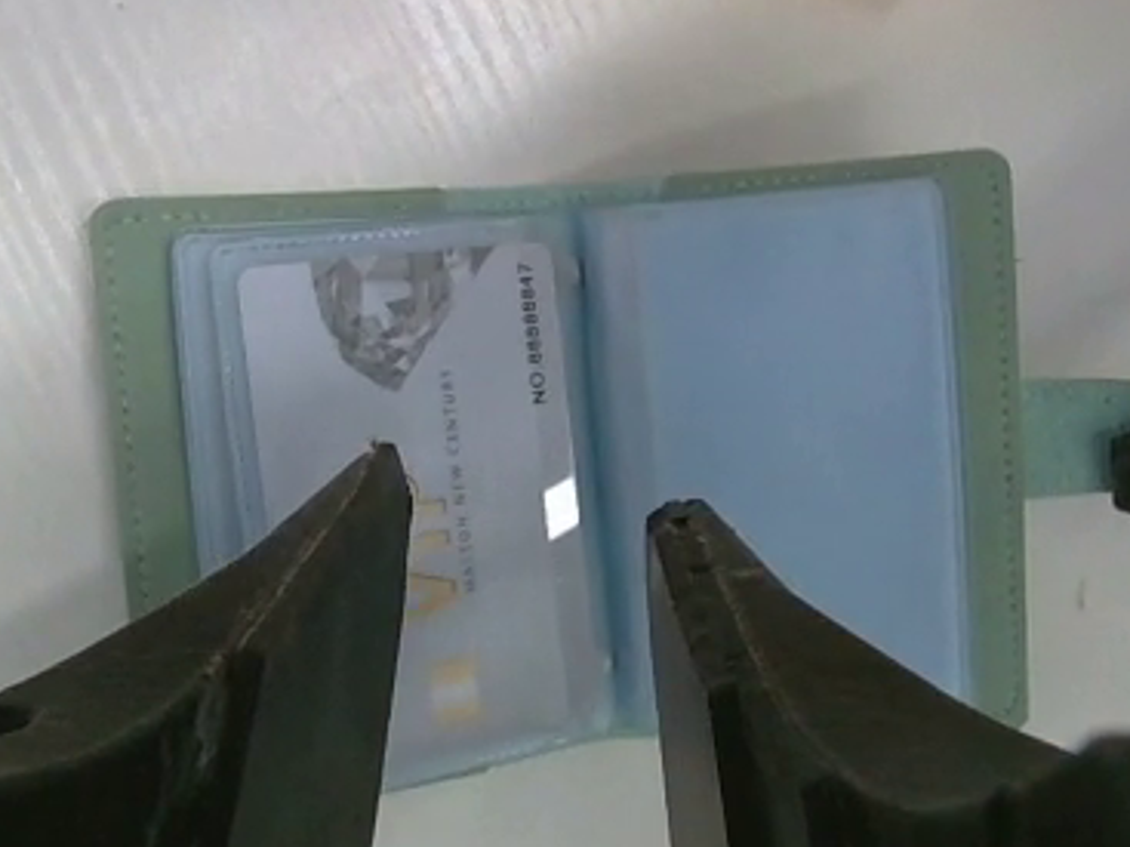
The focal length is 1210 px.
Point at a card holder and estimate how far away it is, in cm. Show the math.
Pixel: (783, 346)
Opposite edges: (549, 193), (580, 740)
Span in pixels = √((580 - 549)² + (740 - 193)²) = 548 px
Actual span ≈ 9.9 cm
Distance = focal length · actual span / span in pixels = 1210 · 9.9 / 548 = 21.9 cm
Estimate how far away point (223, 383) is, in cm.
20.0
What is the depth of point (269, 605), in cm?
10.4
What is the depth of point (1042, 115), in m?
0.26
